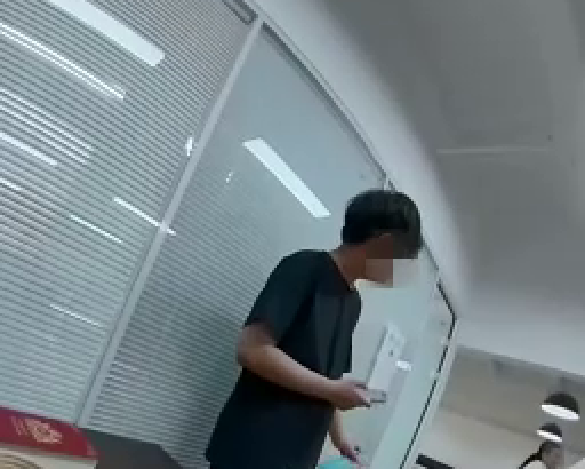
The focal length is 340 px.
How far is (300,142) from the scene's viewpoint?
1548 mm

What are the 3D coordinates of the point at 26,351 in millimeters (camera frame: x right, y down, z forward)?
(-666, 266, 664)

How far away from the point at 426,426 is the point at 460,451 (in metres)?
1.526

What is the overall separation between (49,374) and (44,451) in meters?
0.408

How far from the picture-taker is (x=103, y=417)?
80.4 centimetres

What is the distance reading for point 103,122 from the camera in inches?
35.52

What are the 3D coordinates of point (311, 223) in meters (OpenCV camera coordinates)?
(0.082, -0.049, 1.572)

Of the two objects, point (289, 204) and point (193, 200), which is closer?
point (193, 200)

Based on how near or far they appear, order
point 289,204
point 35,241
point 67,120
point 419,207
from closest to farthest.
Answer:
point 35,241 < point 67,120 < point 289,204 < point 419,207

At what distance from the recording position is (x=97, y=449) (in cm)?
58.1

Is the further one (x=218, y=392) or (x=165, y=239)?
(x=218, y=392)

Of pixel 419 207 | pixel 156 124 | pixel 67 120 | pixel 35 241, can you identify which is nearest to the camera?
pixel 35 241

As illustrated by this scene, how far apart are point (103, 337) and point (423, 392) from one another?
9.550ft

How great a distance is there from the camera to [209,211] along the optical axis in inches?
45.70

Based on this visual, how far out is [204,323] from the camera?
111.1 centimetres

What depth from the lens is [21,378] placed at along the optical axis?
64.1 centimetres

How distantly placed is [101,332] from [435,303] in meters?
2.695

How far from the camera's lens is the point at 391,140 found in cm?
221.8

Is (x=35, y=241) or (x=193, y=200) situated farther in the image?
(x=193, y=200)

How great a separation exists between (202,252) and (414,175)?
1781mm

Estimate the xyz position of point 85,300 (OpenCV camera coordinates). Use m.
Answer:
(-0.550, 0.156, 0.812)

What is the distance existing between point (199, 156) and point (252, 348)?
2.117 feet

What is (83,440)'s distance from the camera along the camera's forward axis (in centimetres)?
49.3
